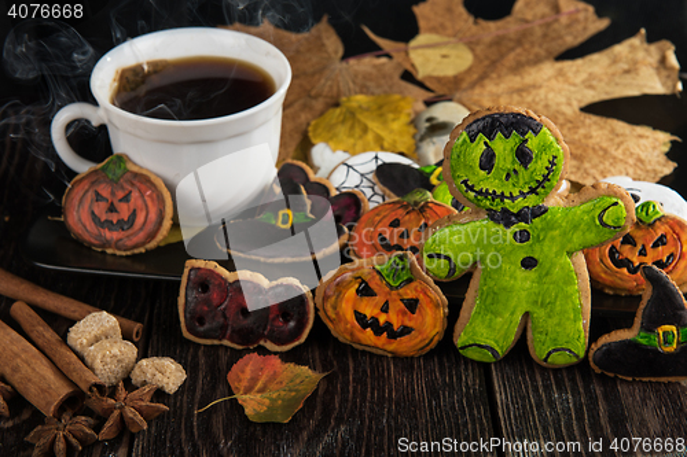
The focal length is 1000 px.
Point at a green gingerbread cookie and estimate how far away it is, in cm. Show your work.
Position in the image: (521, 236)
Endpoints: (507, 107), (540, 362)
Span in the image = sqrt((540 - 507)^2 + (362 - 107)^2) = 257 px
True span: about 10.4 cm
Depth = focal length * true span / span in the image = 1000 * 10.4 / 257 = 40.5 cm
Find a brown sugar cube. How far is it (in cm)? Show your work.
Position in the image: (158, 373)
Endpoints: (132, 371), (184, 376)
Span in the image = sqrt((184 - 132)^2 + (376 - 371)^2) = 52 px
True span: about 2.2 cm
Depth = focal length * true span / span in the image = 1000 * 2.2 / 52 = 42.3 cm
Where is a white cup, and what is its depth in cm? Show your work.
Position in the image: (188, 137)
Endpoints: (65, 107), (276, 140)
Span in the image = sqrt((276 - 65)^2 + (140 - 107)^2) = 214 px
True span: about 10.0 cm
Depth = focal length * true span / span in the image = 1000 * 10.0 / 214 = 46.7 cm
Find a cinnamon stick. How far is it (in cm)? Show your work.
Position in the image: (57, 349)
Endpoints: (13, 305), (102, 395)
Span in the image = sqrt((102 - 13)^2 + (395 - 305)^2) = 127 px
True span: about 5.5 cm
Depth = focal length * true span / span in the image = 1000 * 5.5 / 127 = 43.3 cm
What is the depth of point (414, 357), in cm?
43.3
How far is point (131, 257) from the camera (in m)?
0.461
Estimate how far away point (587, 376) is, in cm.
42.5
